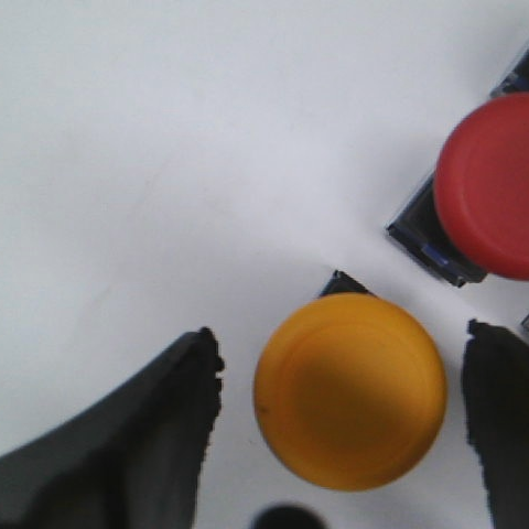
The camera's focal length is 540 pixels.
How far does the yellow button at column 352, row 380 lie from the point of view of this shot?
0.105 m

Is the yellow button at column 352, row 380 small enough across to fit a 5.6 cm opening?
yes

